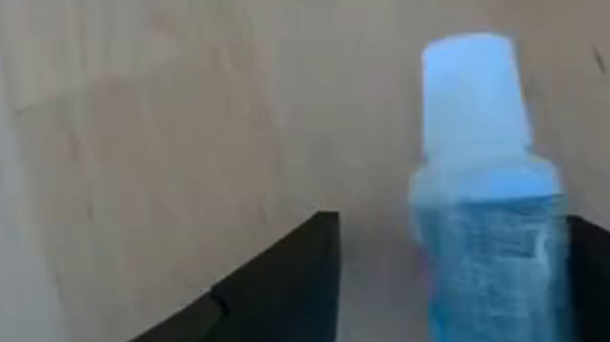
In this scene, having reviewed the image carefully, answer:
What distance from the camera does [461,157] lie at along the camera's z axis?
0.332ft

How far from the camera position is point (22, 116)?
12.0 cm

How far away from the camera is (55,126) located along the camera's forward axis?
119mm

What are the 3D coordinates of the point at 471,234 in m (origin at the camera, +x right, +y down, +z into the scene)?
(0.026, 0.010, 0.095)

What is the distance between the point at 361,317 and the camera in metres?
0.107

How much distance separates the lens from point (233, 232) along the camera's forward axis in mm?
112

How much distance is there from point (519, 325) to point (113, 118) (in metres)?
0.078

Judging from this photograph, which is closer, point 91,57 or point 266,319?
point 266,319

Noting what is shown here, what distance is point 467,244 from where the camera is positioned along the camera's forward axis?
0.095 metres

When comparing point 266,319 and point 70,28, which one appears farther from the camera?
point 70,28

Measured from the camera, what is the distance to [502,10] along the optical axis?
105 mm

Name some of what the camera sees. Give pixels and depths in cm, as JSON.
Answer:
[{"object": "mini tube", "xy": [492, 296], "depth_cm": 9.3}]

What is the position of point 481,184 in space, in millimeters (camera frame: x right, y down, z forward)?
(28, 2, 96)

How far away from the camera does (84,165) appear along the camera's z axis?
0.386ft

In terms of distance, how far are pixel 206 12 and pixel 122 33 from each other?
16mm

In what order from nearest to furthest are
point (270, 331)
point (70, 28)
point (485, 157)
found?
point (270, 331) → point (485, 157) → point (70, 28)

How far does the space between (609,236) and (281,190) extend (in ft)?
0.177

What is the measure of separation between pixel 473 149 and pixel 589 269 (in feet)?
0.088
